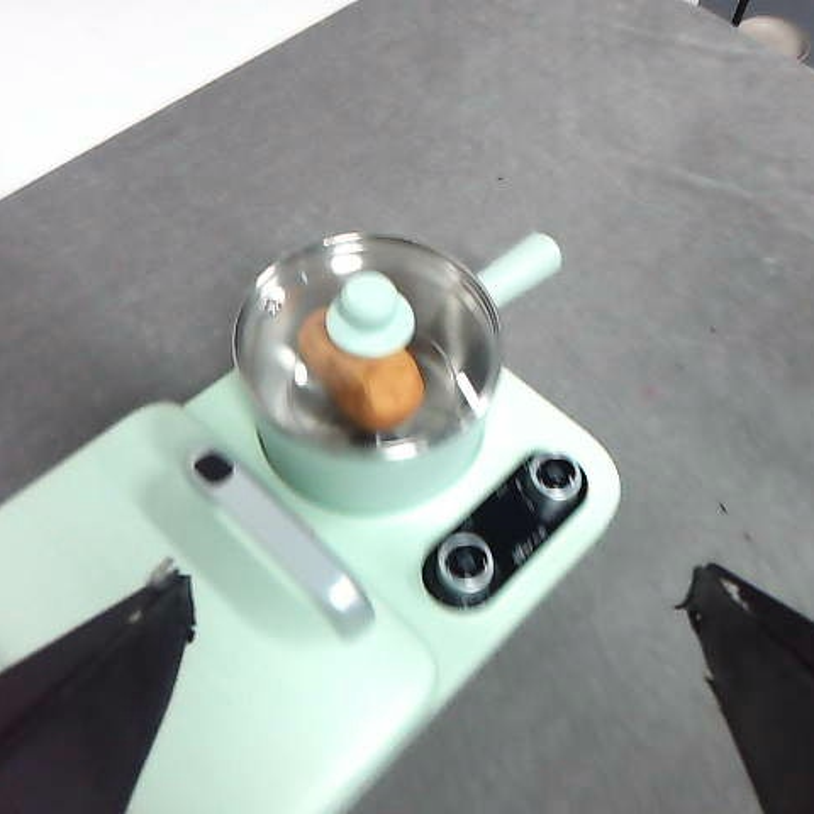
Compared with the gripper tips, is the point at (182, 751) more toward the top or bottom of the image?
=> The point at (182, 751) is closer to the bottom edge than the gripper tips.
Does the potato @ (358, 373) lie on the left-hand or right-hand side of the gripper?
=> Left for the potato @ (358, 373).
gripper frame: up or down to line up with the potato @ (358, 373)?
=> The gripper should go down.
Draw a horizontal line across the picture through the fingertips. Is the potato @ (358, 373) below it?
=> No.
